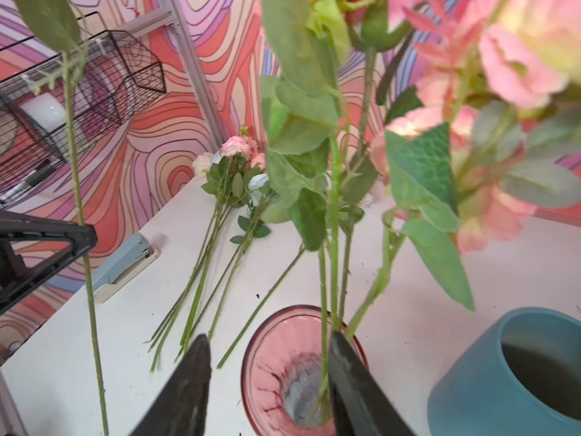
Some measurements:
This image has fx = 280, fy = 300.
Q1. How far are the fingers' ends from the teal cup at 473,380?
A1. 22.6 cm

